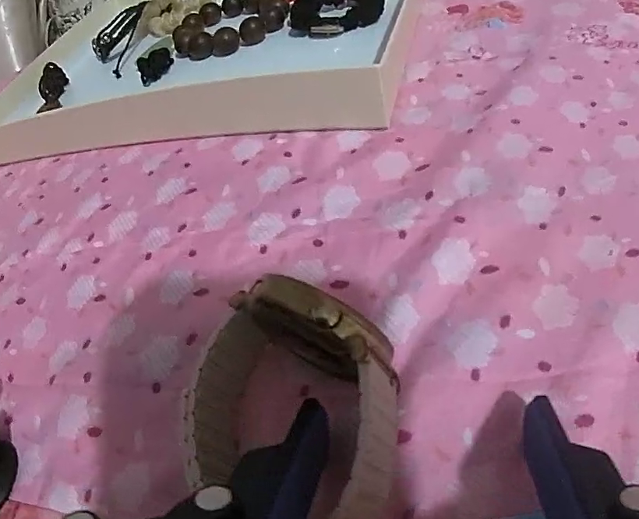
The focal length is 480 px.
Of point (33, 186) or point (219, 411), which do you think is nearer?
point (219, 411)

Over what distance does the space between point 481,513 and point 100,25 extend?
1.689 feet

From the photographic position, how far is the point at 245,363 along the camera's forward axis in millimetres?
144

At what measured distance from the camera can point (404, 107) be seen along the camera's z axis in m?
0.223

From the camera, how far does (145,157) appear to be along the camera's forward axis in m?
0.246

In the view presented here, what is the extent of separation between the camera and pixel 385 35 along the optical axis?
28.1 centimetres

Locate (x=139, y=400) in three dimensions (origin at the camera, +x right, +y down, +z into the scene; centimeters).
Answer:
(-6.2, 4.5, 14.9)

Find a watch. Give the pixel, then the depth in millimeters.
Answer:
(313, 327), 116 millimeters

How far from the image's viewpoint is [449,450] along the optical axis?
0.117 m

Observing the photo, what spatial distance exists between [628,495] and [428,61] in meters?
0.241

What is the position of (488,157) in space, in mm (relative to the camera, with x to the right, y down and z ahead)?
(68, -42, 184)

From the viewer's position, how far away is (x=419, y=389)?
0.131 metres

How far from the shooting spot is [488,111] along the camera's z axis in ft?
0.668

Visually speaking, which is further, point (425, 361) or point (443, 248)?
point (443, 248)

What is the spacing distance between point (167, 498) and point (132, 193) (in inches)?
5.87

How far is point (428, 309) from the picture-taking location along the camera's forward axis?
0.480 feet

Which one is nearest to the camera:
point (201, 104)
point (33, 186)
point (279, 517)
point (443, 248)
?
point (279, 517)

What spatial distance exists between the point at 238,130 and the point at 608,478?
216mm
